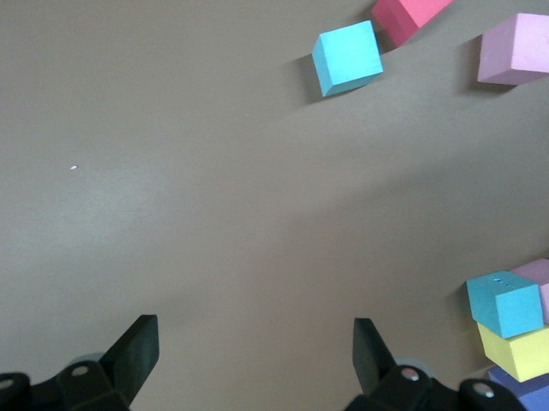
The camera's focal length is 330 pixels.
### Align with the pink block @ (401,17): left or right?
right

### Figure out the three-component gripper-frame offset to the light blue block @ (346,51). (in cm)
right 8.9, then up 22.2, then forward 23.3

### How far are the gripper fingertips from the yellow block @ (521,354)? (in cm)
43.9

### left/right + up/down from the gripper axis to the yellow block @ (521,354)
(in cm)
right 32.6, then down 15.0

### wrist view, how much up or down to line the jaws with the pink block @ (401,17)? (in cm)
up 26.9

